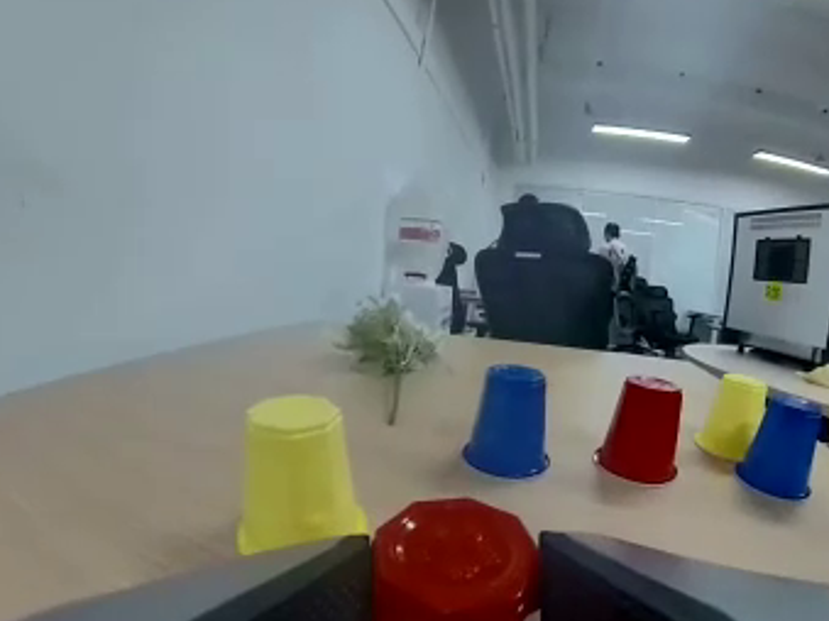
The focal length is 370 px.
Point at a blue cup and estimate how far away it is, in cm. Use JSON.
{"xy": [504, 448], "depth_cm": 27.5}
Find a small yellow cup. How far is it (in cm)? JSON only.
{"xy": [299, 495], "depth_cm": 16.0}
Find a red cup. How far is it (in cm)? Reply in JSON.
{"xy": [646, 421], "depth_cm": 27.3}
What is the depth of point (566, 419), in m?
0.408
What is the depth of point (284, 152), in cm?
92.4
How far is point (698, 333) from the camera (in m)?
4.319
